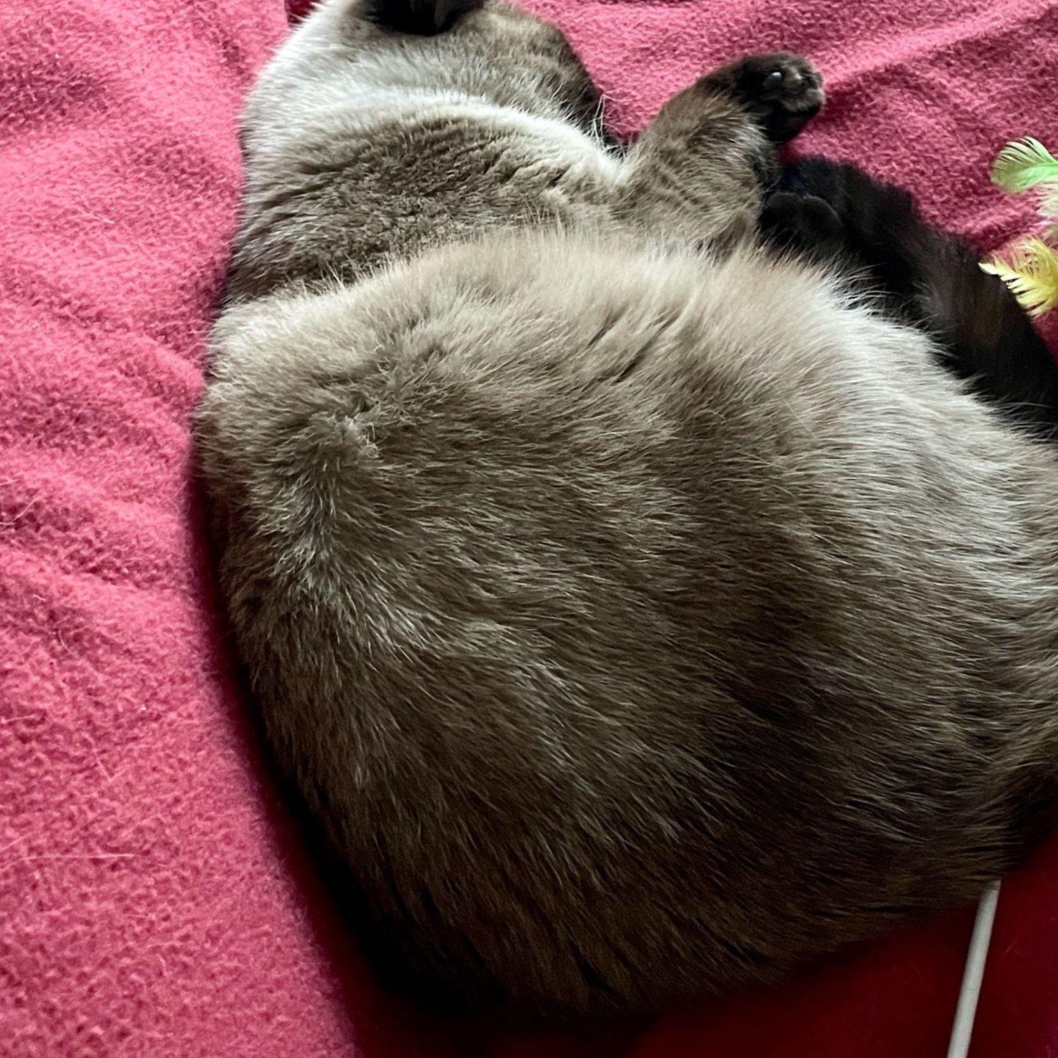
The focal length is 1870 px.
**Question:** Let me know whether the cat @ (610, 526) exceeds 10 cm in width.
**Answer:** yes

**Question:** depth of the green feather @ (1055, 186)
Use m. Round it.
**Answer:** The green feather @ (1055, 186) lies at roughly 0.71 m from the camera.

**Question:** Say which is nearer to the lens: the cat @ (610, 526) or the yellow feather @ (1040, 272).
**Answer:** Checking the cat @ (610, 526) against the yellow feather @ (1040, 272), the one with less depth is the cat.

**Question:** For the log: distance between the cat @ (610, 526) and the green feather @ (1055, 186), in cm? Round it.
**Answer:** The cat @ (610, 526) and the green feather @ (1055, 186) sit about 24 cm from each other.

